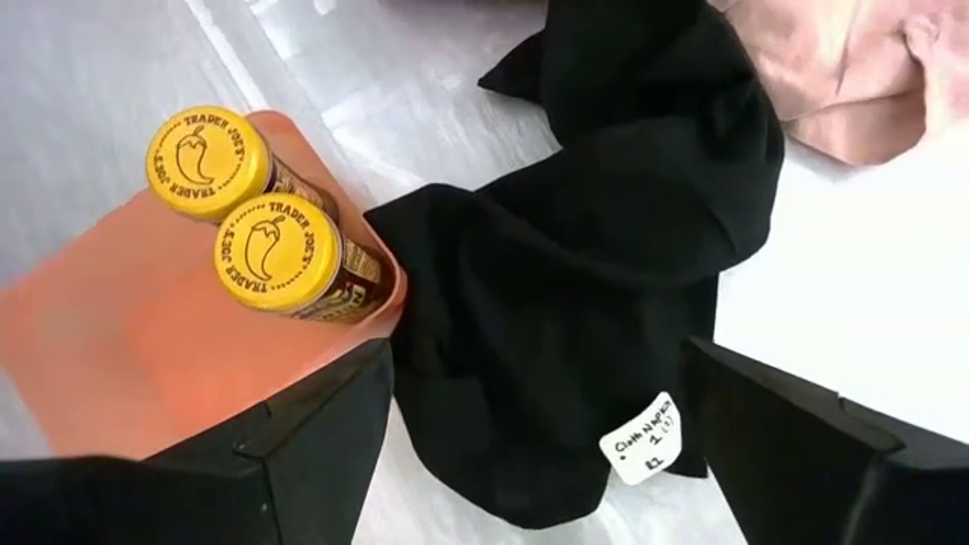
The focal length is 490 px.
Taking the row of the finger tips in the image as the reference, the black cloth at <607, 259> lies above it.
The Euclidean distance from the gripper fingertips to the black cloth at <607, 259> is 16.0 cm.
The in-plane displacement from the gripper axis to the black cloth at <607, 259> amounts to 5.0 cm right and 2.7 cm down.
